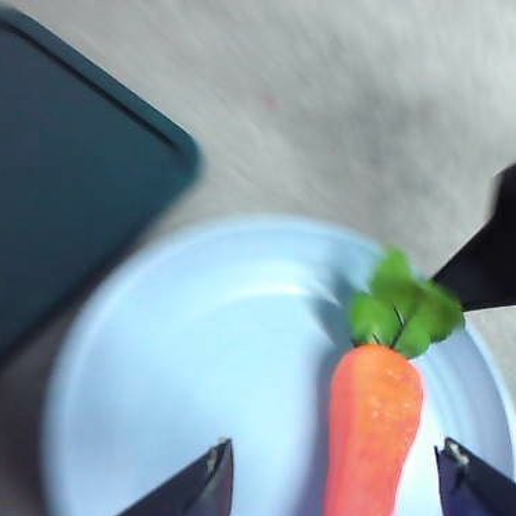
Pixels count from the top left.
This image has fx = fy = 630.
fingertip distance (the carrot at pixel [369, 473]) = 15.9 cm.
